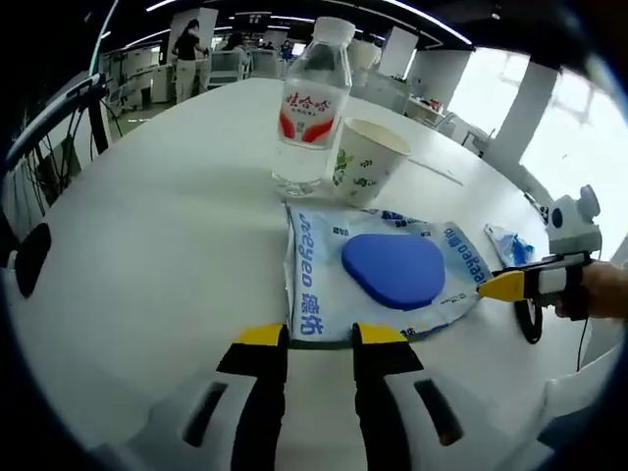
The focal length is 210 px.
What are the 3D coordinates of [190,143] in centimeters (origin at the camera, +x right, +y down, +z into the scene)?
(-19.3, -13.3, 24.4)

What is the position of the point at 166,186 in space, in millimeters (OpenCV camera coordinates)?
(-171, -51, 178)

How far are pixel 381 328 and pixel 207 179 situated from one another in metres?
0.218

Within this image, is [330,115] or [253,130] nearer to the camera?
[330,115]

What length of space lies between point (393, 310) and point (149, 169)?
31.5 centimetres

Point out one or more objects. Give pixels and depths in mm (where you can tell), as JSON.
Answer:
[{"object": "water bottle", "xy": [312, 103]}, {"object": "blue packet", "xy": [511, 244]}, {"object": "white table", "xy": [147, 245], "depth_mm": 131}, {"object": "paper cup", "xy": [368, 160], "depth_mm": 176}, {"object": "flat plastic pouch", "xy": [378, 280], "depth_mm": 152}]

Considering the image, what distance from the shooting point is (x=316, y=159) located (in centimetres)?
17.8

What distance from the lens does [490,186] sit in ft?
1.675

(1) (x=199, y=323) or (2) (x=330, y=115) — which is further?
(2) (x=330, y=115)

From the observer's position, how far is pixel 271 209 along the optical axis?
193mm

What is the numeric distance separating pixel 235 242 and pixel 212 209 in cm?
4.7

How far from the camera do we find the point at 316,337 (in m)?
0.115

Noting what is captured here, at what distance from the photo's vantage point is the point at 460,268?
18.3 centimetres

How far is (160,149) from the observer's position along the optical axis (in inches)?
8.73

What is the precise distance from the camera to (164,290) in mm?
114

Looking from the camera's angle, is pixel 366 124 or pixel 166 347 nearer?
pixel 166 347

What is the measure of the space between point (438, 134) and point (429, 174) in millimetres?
617

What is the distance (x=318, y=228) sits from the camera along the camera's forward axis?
17.1 centimetres
